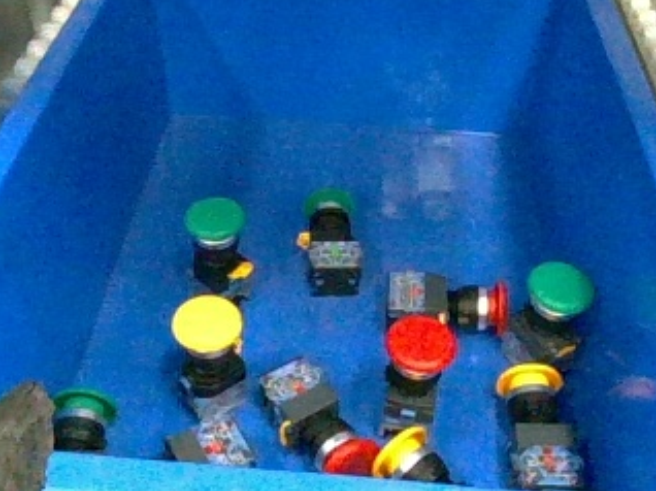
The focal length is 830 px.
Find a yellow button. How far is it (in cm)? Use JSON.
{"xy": [207, 322], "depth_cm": 47.4}
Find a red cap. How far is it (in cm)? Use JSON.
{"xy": [421, 343], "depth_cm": 47.3}
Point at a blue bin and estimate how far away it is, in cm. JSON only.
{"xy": [458, 81], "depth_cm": 69.5}
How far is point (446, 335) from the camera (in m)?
0.477
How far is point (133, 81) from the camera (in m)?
0.626
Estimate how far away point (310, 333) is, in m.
0.547
